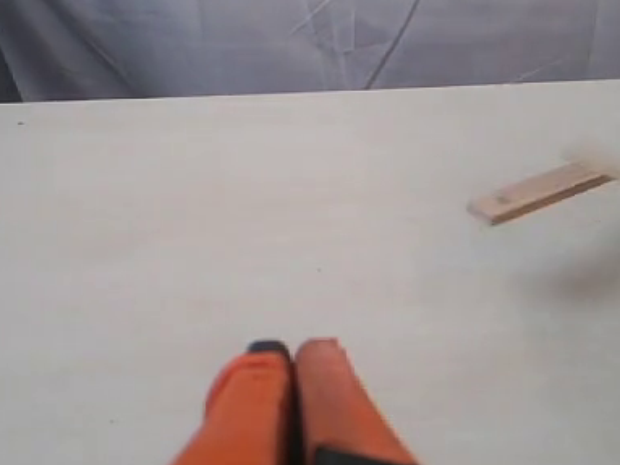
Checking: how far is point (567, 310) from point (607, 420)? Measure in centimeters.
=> 7.9 centimeters
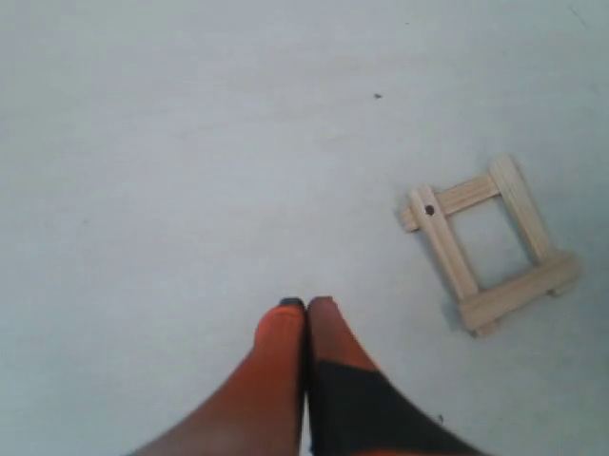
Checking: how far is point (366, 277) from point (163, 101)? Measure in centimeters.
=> 18.1 centimeters
